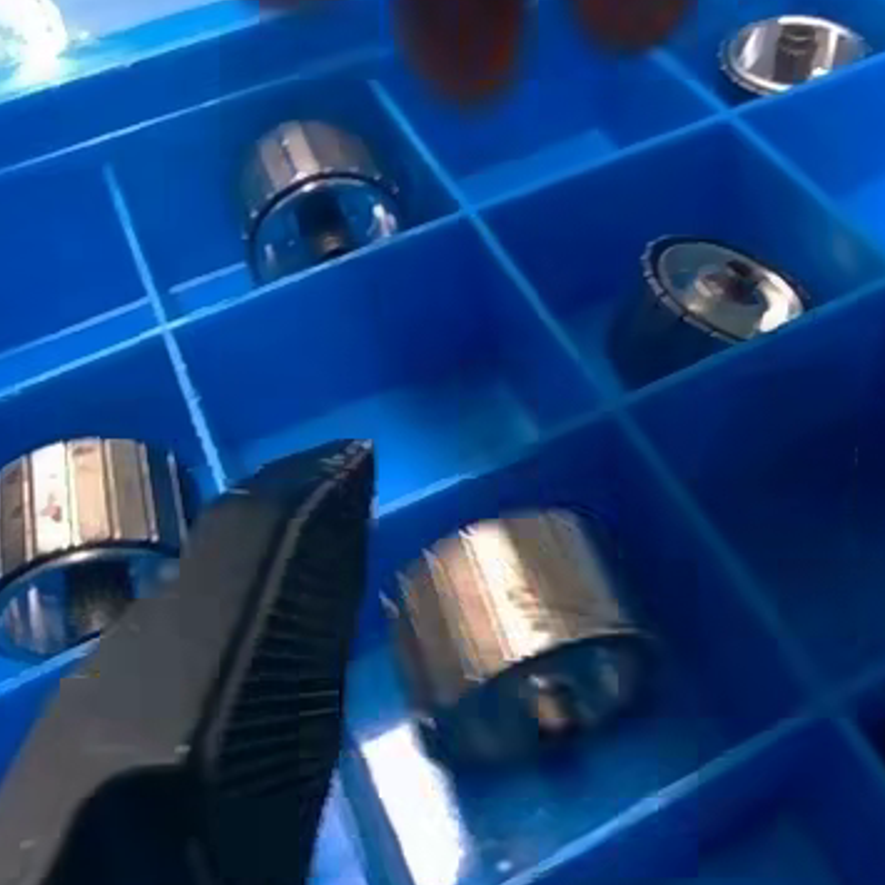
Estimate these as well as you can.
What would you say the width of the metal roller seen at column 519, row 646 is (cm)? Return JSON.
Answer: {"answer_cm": 3.0}
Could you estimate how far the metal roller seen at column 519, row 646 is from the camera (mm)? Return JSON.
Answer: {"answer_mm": 121}
